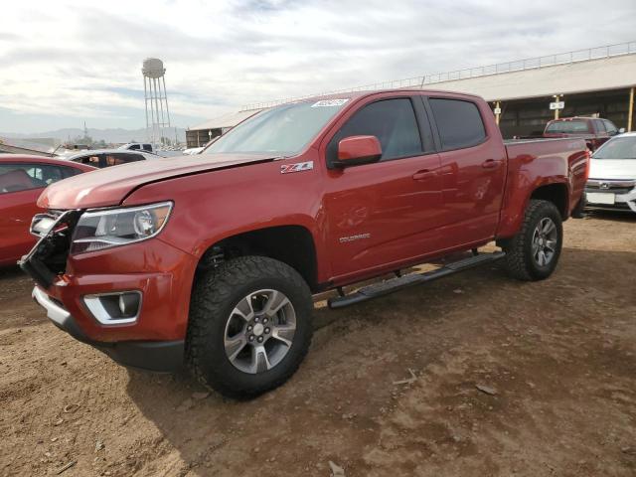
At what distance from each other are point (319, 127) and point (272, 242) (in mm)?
866

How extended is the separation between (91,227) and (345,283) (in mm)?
1687

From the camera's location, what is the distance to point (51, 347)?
3.81 metres

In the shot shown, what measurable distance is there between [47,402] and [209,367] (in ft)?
3.93

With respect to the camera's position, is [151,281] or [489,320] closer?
[151,281]

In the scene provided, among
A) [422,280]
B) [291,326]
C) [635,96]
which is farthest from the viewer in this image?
[635,96]

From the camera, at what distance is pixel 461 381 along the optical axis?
3.04m

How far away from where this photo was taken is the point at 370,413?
2719mm

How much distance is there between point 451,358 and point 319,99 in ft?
7.24

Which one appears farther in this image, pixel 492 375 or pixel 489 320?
pixel 489 320

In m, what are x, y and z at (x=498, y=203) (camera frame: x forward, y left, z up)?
(4.43, -1.66, 0.32)

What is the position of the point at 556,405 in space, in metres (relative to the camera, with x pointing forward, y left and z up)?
(2.73, -1.35, -0.95)

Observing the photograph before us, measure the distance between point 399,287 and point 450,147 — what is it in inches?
50.6

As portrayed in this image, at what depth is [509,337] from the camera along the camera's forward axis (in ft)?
12.1

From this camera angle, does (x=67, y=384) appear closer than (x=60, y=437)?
No

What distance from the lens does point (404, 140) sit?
3.73 meters

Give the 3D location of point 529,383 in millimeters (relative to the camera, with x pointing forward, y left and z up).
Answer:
(2992, -1310, -897)

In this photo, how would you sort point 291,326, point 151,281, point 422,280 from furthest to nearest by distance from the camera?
point 422,280, point 291,326, point 151,281

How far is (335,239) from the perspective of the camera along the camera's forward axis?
3.19 metres

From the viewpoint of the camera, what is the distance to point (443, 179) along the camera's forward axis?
12.7 ft

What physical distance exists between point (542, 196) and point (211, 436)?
431 cm

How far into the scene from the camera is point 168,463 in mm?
2396

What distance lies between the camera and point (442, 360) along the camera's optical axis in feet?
10.9
